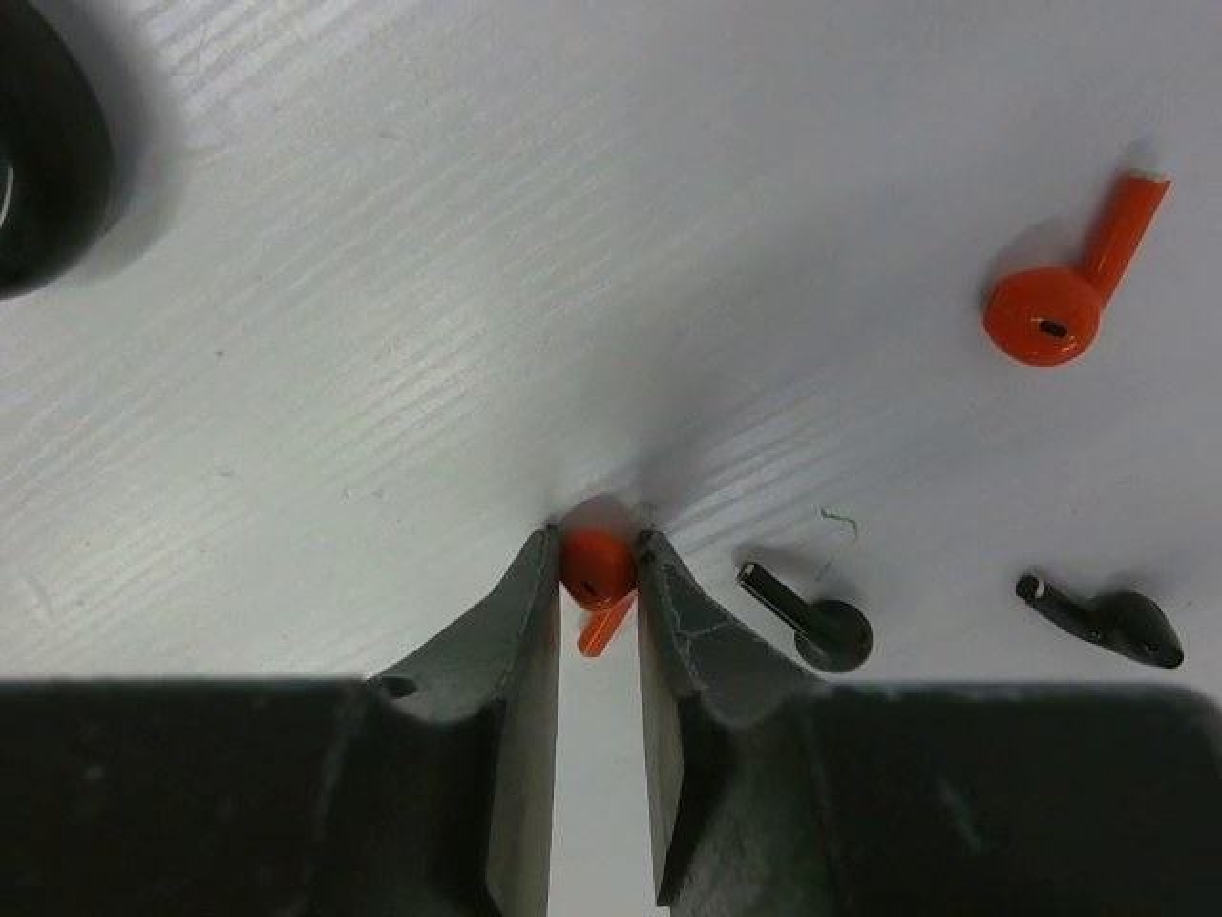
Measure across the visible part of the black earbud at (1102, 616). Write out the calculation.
Physical span ≈ 1.1 cm
Edge pixels: (1092, 642), (1111, 594)
Span in the image = √((1111 − 1092)² + (642 − 594)²) = 52 px
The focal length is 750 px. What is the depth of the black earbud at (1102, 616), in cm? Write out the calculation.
Distance from the camera = focal length × physical span ÷ span in the image = 750 × 1.1 ÷ 52 = 15.9 cm
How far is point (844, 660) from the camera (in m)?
0.151
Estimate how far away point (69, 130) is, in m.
0.101
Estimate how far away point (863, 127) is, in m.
0.112
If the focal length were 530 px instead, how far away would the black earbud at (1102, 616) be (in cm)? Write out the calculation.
Distance from the camera = focal length × physical span ÷ span in the image = 530 × 1.1 ÷ 52 = 11.2 cm
